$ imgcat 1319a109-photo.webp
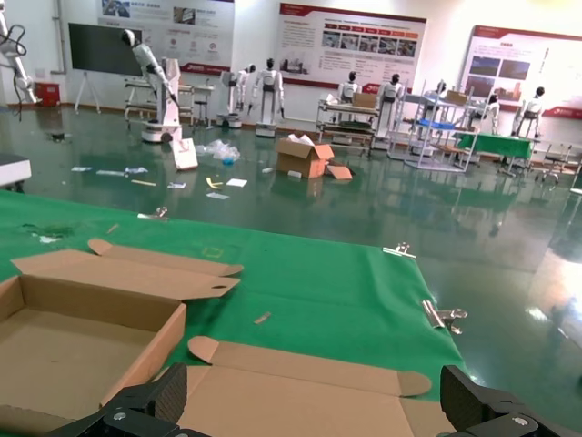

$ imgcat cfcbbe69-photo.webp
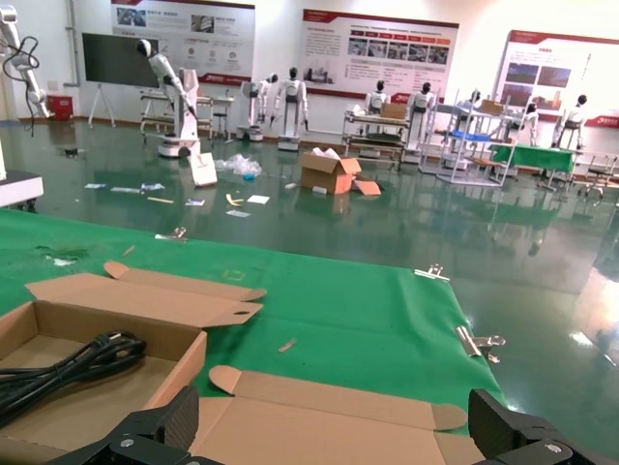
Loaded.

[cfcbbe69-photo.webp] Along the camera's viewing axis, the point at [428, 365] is 0.54 m out.
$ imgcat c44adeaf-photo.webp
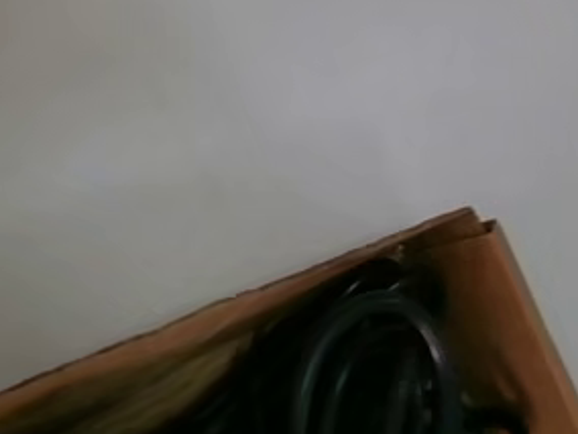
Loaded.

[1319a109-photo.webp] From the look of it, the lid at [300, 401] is 0.40 m from the camera.
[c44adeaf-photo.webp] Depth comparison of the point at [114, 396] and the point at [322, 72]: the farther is the point at [322, 72].
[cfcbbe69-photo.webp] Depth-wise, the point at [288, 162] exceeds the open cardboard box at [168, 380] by 5.72 m.
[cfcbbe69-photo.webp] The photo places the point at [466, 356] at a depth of 0.57 m.
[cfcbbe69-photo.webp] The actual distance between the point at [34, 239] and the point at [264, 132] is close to 6.50 m.
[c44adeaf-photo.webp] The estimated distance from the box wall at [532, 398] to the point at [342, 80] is 0.14 m.
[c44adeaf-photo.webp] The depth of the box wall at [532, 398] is 0.28 m.
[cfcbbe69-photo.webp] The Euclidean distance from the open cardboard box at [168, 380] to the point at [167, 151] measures 5.94 m.
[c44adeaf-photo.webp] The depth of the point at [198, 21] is 0.29 m.
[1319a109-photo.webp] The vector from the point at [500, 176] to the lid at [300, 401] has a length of 6.79 m.
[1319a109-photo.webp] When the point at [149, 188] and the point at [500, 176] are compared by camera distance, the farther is the point at [500, 176].
